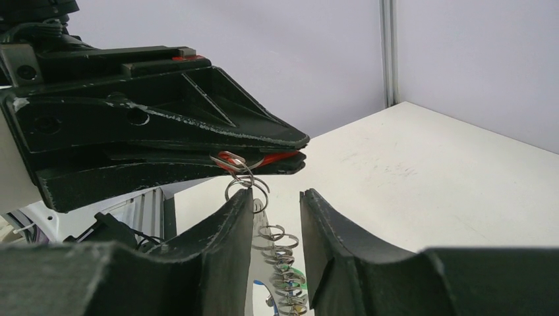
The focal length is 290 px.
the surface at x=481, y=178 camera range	51.1 cm.
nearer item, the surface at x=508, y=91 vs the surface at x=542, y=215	The surface at x=542, y=215.
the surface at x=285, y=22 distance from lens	67.3 cm.
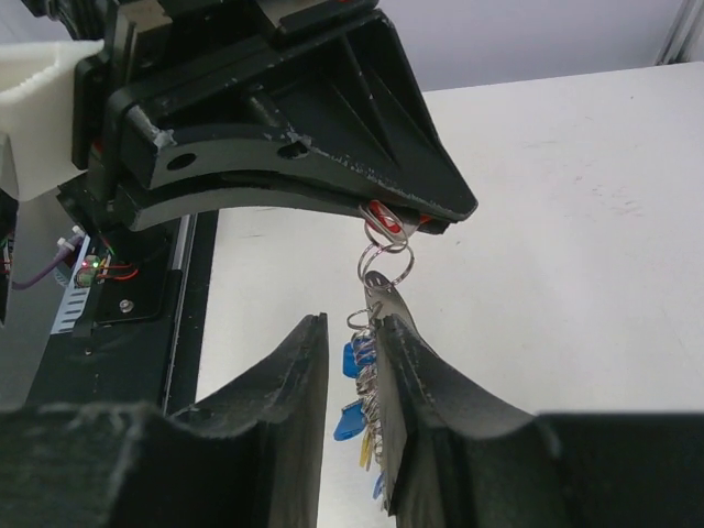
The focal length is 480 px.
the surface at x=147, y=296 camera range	50.6 cm.
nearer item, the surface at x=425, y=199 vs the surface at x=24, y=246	The surface at x=425, y=199.
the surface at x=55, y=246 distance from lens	57.0 cm.
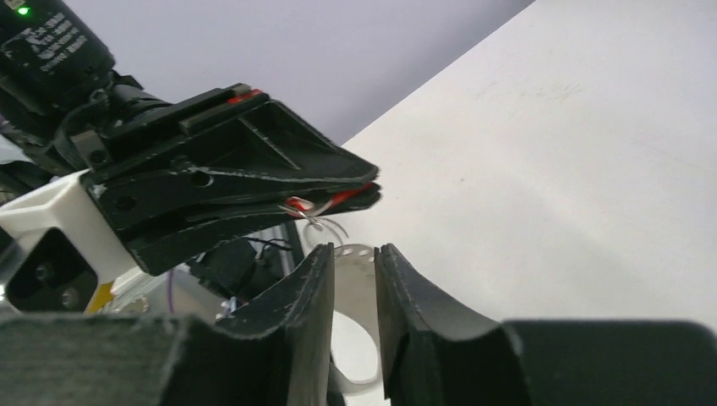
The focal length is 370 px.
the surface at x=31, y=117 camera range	20.9 cm.
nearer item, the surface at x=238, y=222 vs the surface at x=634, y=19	The surface at x=238, y=222.
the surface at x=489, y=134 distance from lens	55.6 cm.
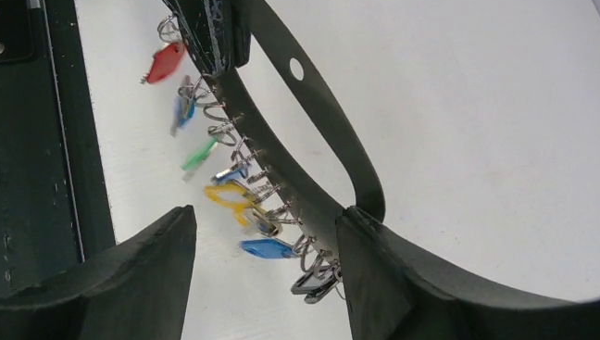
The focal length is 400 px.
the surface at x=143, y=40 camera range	44.0 cm.
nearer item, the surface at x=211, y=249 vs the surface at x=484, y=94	The surface at x=211, y=249.
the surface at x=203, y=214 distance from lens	40.7 cm.
